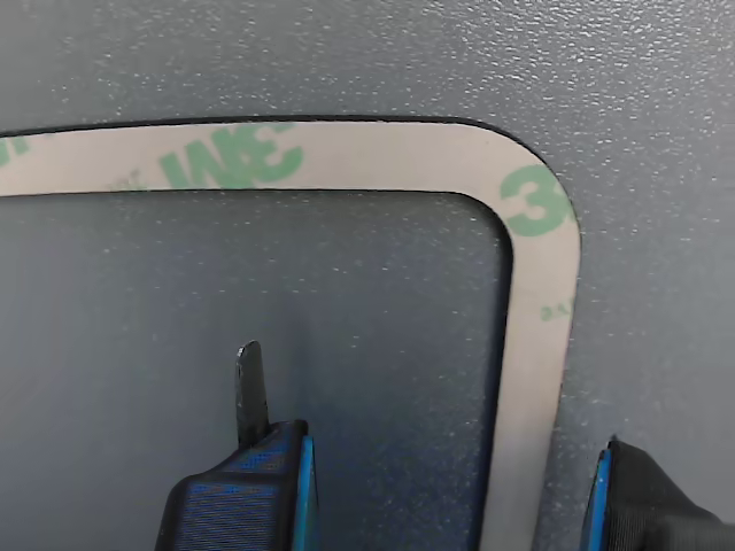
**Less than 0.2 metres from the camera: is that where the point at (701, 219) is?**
yes

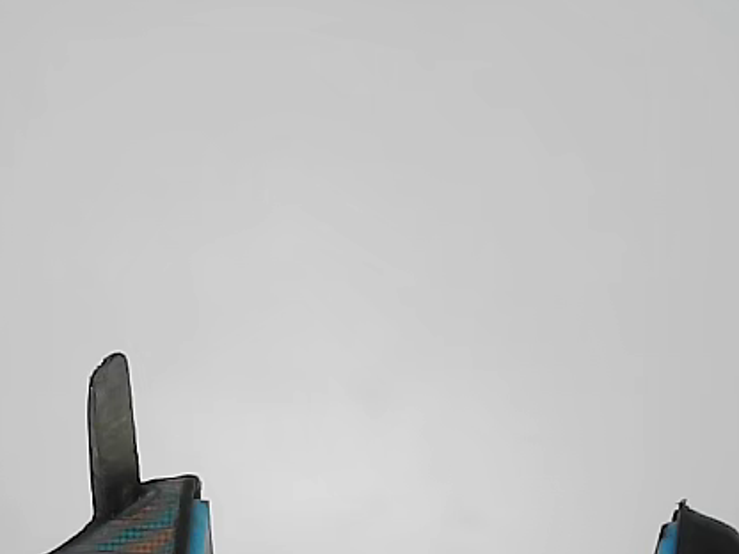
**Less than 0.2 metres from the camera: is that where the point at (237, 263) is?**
no

